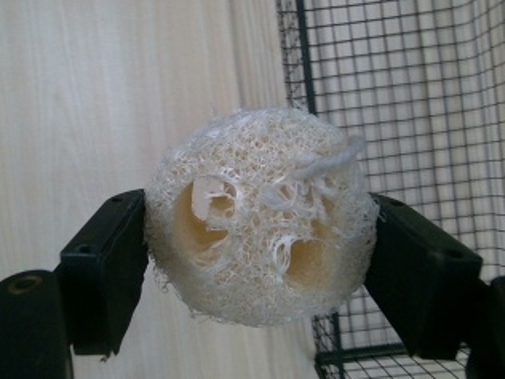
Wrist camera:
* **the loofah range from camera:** 75 millimetres.
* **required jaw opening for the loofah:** 53 millimetres.
